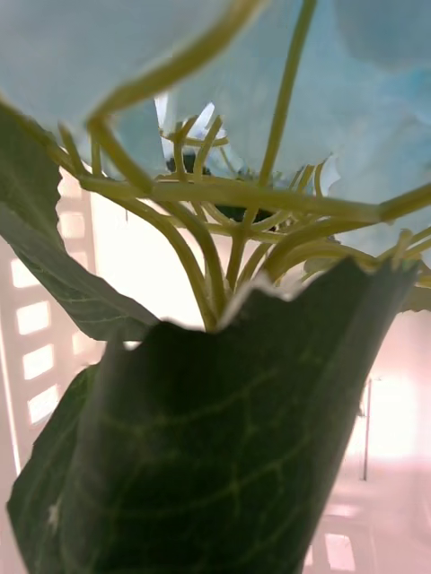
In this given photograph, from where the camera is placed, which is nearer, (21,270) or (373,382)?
(21,270)

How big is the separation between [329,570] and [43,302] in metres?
0.234

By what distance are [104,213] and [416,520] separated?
0.291 meters

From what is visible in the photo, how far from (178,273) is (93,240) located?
0.064m

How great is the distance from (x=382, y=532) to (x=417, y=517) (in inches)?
0.98

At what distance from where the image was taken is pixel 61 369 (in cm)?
21.5

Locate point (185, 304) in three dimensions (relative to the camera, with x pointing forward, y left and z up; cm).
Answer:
(23.9, 1.9, -1.2)

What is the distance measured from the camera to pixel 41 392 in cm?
19.8

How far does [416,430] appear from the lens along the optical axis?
0.729 ft

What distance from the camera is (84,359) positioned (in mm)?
237

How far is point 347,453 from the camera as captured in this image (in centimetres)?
23.3

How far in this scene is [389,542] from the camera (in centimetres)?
22.3

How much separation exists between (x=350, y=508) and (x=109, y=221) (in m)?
0.257

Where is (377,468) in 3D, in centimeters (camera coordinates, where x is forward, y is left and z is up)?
(23.1, -10.9, -12.1)

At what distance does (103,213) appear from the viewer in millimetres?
239

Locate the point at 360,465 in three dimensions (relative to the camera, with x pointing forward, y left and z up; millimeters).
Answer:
(234, -98, -120)

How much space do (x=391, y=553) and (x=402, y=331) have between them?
0.139 m

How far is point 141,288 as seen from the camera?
0.243 metres

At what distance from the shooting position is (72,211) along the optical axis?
223mm

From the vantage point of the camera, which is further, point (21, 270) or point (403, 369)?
point (403, 369)
